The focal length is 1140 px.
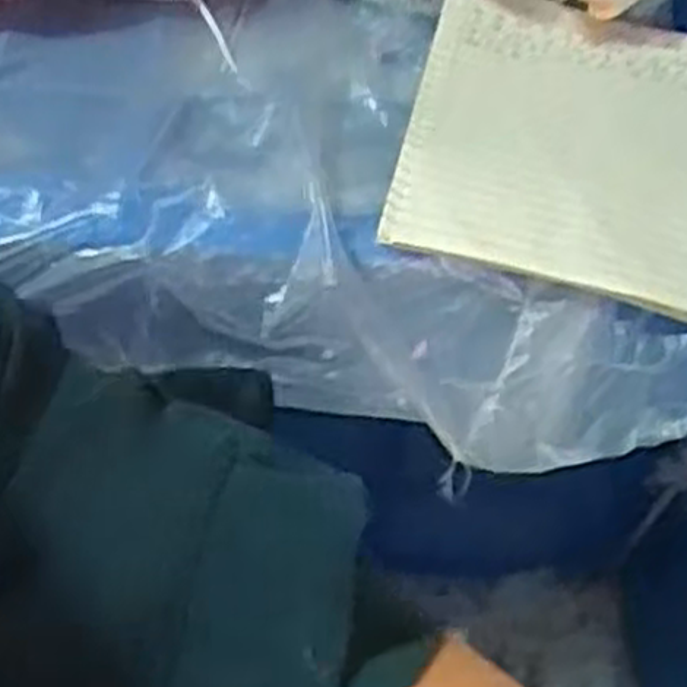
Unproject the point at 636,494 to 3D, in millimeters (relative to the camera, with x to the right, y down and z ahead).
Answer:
(204, 105, 841)

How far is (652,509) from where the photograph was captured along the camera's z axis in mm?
865

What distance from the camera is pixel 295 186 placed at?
599mm

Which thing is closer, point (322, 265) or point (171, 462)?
point (171, 462)

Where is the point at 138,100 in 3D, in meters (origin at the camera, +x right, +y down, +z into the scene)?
(-0.115, -0.136, 0.624)

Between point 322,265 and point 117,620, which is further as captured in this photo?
point 322,265

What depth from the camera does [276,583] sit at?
0.878ft

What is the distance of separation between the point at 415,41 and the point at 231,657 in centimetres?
48.9

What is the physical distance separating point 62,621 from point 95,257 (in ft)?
1.070

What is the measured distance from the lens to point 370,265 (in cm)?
59.0

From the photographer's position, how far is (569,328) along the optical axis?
589 millimetres

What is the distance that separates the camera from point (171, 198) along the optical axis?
1.925ft

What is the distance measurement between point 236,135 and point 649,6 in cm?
26.1

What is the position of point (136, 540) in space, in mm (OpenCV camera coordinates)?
(-50, 47, 276)

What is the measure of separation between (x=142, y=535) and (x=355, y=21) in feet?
1.589

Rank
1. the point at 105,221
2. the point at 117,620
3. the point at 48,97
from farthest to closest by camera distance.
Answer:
the point at 48,97 > the point at 105,221 > the point at 117,620

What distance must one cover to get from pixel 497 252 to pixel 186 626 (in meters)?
0.353

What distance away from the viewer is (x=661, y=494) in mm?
840

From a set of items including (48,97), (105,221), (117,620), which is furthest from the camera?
(48,97)

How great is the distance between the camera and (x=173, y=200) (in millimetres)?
587

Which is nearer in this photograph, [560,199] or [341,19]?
[560,199]

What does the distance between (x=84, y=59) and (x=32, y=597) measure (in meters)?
0.442

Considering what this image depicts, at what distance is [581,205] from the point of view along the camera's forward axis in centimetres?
59.7
